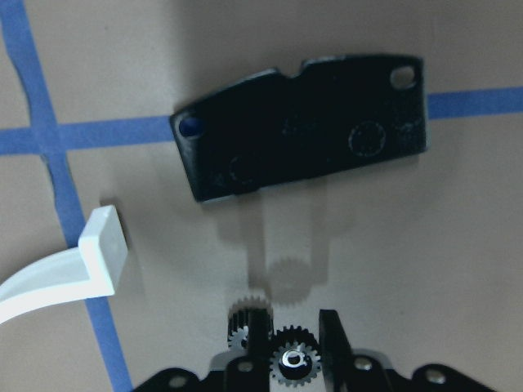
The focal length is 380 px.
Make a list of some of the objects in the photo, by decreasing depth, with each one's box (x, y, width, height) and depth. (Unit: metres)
1. black plastic plate: [171, 55, 256, 147]; 0.132 m
2. white plastic part: [0, 206, 127, 118]; 0.132 m

